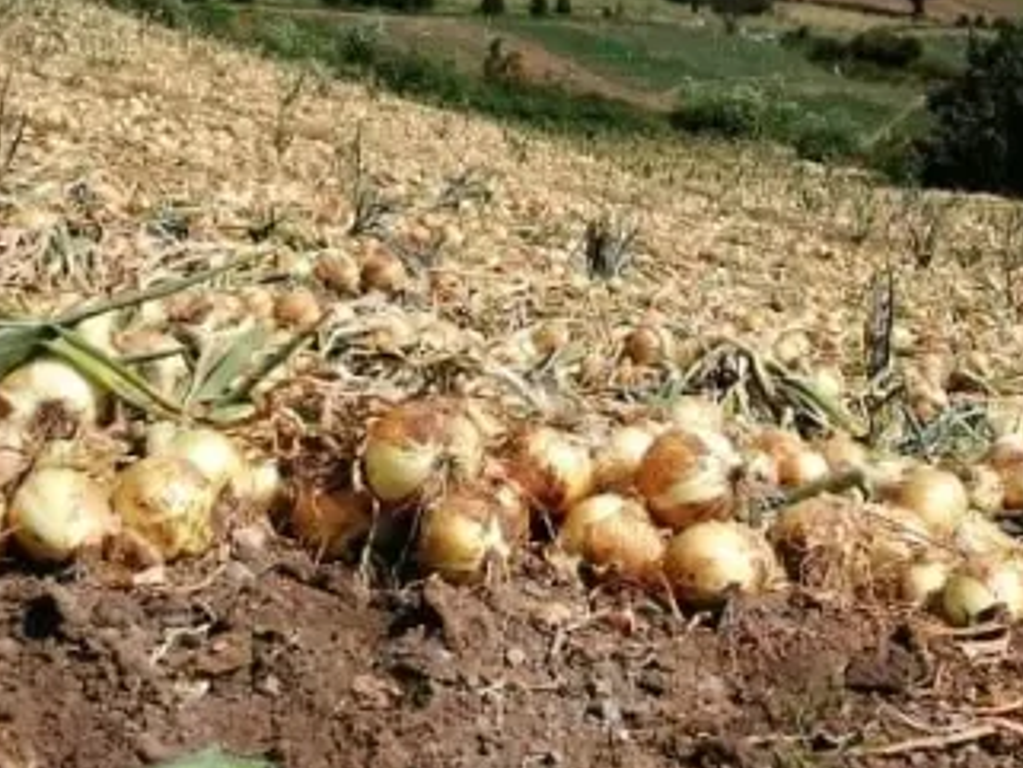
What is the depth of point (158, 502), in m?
2.70
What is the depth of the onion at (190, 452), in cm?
288.5
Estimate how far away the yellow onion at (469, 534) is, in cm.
273.8
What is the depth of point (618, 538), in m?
2.86
